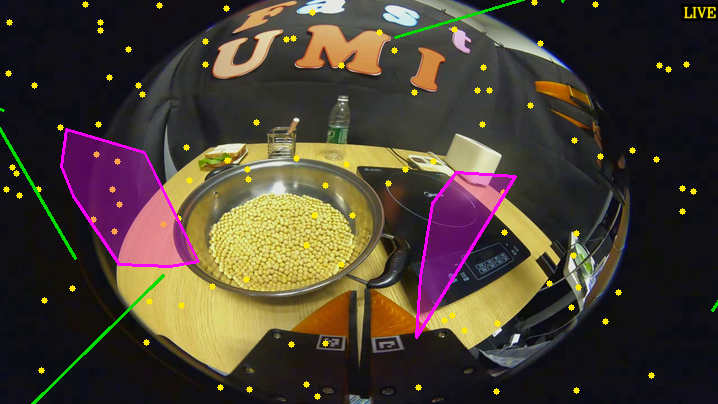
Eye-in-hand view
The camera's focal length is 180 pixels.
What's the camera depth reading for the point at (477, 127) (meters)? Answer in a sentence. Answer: The distance from the camera to the point at (477, 127) is 0.790 m.
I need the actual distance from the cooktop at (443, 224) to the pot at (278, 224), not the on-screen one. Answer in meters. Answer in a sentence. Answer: The Euclidean distance from the cooktop at (443, 224) to the pot at (278, 224) measures 0.251 m.
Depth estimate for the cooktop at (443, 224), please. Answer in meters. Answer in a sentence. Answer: From the look of it, the cooktop at (443, 224) is 0.262 m from the camera.
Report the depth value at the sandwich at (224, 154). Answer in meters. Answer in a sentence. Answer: The sandwich at (224, 154) sits 0.388 m from the camera.
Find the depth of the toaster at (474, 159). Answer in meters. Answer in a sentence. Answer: The camera sees the toaster at (474, 159) at a depth of 0.506 m.
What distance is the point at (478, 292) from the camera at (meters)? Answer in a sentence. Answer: The camera sees the point at (478, 292) at a depth of 0.197 m.
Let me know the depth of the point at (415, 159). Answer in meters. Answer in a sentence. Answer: The distance from the camera to the point at (415, 159) comes out to 0.614 m.
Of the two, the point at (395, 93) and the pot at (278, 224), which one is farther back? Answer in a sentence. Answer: Between the point at (395, 93) and the pot at (278, 224), the greater distance from the camera belongs to the point at (395, 93).
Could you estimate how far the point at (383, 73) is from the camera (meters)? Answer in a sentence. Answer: The depth of the point at (383, 73) is 0.572 m.
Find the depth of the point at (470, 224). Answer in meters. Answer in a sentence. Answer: The distance between the lens and the point at (470, 224) is 0.272 m.
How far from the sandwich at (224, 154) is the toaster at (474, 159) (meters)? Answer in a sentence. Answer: The distance from the toaster at (474, 159) to the sandwich at (224, 154) is 0.788 m.
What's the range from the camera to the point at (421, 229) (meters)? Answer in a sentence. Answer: The camera is separated from the point at (421, 229) by 0.246 m.
